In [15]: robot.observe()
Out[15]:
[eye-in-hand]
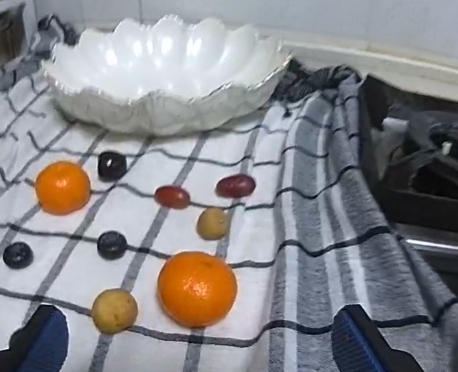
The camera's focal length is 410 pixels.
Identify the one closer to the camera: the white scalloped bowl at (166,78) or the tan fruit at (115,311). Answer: tan fruit
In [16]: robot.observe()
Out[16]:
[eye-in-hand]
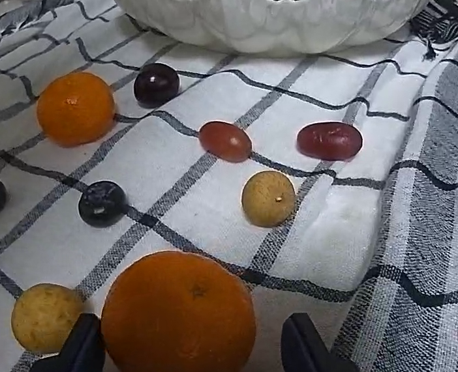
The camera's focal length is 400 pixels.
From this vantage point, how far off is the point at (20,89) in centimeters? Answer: 26.8
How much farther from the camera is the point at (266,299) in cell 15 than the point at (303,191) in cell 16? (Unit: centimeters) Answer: 7.2
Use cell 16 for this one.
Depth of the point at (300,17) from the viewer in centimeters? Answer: 21.7
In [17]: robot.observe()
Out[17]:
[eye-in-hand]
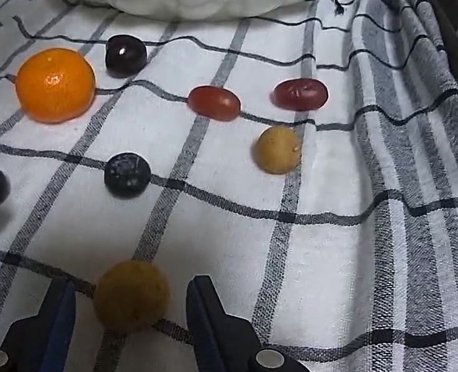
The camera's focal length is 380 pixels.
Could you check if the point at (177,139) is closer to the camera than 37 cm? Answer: yes
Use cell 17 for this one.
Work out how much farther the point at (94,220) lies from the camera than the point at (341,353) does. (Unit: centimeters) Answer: 2.8
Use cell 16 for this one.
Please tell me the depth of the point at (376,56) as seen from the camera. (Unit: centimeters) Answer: 27.5
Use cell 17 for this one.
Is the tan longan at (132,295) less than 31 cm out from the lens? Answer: yes
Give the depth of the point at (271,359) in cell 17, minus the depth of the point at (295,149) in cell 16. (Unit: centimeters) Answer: -12.4
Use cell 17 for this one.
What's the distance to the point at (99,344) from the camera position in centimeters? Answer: 12.9
